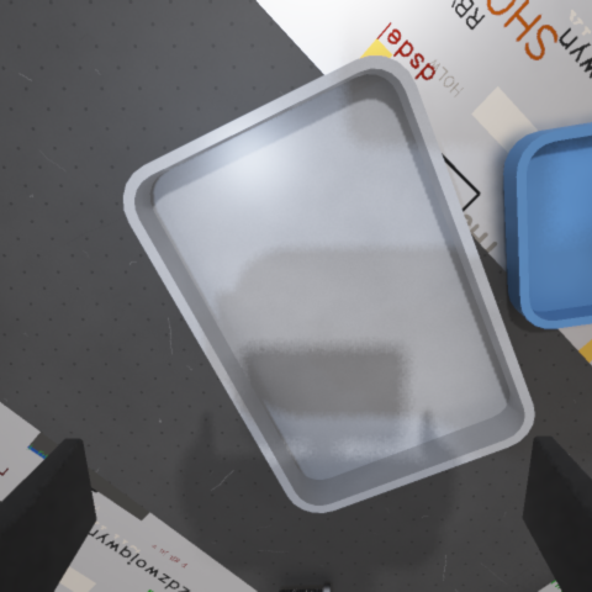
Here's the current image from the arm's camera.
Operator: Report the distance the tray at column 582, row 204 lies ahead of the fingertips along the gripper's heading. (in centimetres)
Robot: 11.1
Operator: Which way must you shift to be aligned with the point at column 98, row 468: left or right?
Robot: left
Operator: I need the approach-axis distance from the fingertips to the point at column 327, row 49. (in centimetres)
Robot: 11.3
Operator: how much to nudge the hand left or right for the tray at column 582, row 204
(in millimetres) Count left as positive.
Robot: -106
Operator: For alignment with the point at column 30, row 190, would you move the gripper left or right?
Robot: left
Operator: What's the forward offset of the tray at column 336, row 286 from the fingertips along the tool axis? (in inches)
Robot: 4.4
